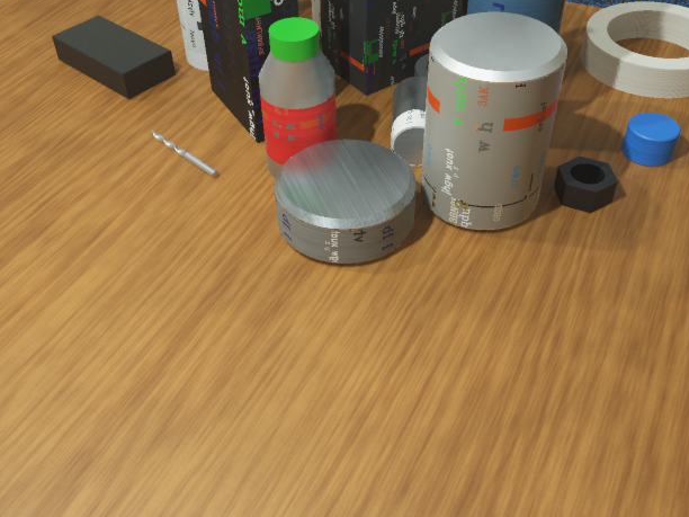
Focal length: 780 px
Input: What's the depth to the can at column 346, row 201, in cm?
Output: 45.1
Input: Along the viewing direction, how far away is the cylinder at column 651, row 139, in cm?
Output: 51.2
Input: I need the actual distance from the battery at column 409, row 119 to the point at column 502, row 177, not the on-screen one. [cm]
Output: 9.2
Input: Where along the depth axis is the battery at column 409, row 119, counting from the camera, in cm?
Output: 51.4
